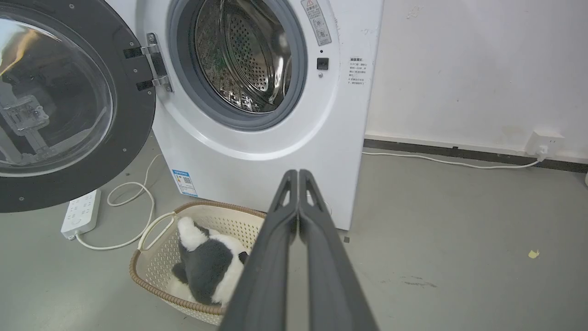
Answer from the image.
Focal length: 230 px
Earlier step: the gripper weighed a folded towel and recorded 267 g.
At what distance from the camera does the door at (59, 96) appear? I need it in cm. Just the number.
40.7

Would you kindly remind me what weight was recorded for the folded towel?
267 g

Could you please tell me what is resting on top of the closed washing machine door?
Actually, the washing machine door is swung open to the left, not closed.

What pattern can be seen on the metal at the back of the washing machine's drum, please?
Many small round holes

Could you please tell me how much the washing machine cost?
I'm sorry, but I can't tell its price from a photo.

